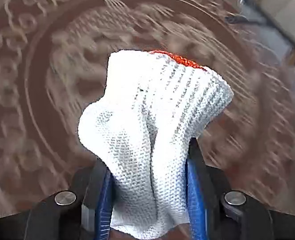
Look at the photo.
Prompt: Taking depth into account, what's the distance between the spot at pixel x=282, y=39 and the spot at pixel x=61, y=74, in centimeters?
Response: 18.3 centimeters

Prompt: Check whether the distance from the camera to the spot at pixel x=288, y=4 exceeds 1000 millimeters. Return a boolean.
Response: false

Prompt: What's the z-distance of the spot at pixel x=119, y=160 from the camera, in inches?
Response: 3.9 inches

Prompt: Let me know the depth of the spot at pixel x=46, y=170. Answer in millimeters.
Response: 196 millimeters

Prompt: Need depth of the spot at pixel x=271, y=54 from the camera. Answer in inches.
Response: 13.5 inches

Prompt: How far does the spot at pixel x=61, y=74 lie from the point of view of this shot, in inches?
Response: 8.9 inches

